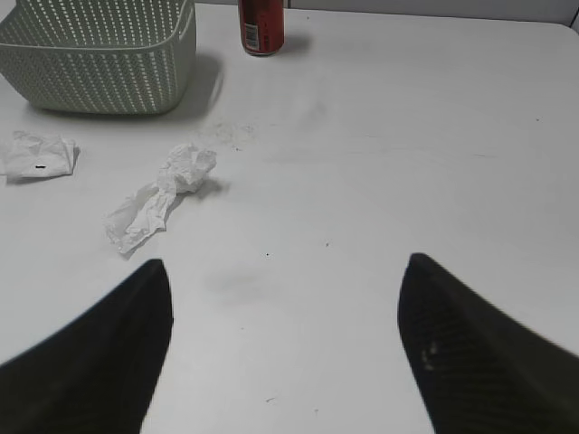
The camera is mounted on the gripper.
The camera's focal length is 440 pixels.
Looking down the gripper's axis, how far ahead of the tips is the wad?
32.6 cm
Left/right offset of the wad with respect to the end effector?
left: 24.0 cm
